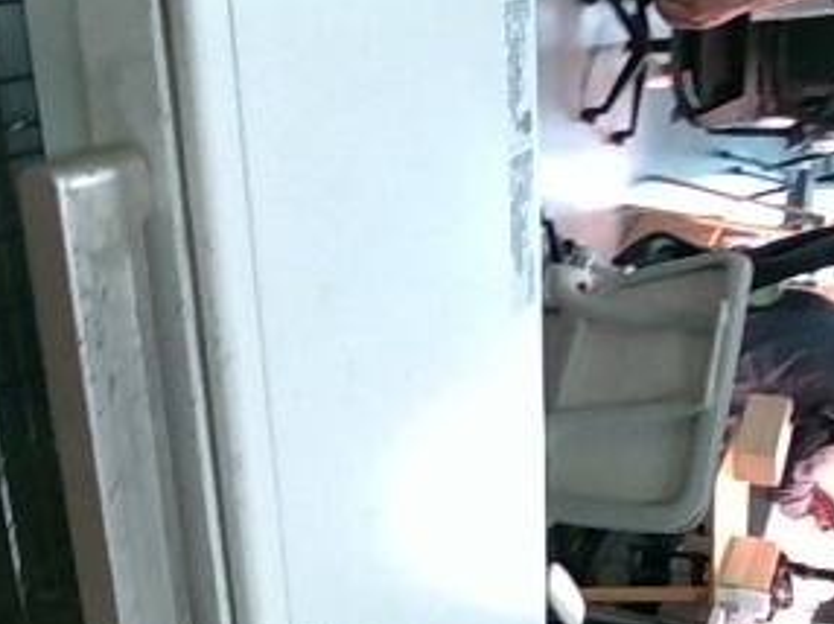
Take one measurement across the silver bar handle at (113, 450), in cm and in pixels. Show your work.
Physical span ≈ 2.4 cm
Opposite edges: (59, 457), (166, 445)
Apparent span = √((166 - 59)² + (457 - 445)²) = 108 px
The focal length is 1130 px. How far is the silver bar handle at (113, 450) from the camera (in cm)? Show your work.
Distance = focal length · physical span / apparent span = 1130 · 2.4 / 108 = 25.1 cm
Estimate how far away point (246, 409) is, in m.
0.253
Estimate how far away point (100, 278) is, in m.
0.229
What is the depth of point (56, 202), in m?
0.219
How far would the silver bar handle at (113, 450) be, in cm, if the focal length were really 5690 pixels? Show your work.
Distance = focal length · physical span / apparent span = 5690 · 2.4 / 108 = 126.4 cm
